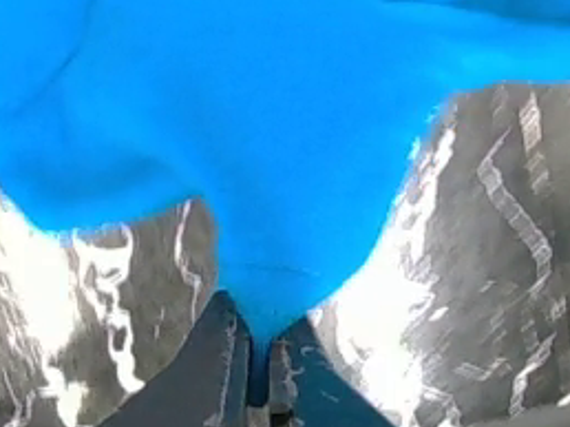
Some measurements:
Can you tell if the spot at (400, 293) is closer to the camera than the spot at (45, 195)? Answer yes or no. No
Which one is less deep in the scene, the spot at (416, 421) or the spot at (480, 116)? The spot at (416, 421)
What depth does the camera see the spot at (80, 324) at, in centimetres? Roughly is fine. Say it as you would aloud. Forty centimetres
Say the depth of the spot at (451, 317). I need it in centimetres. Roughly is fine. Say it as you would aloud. Forty-two centimetres
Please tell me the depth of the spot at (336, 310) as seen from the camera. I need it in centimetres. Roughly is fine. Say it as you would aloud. Forty-one centimetres
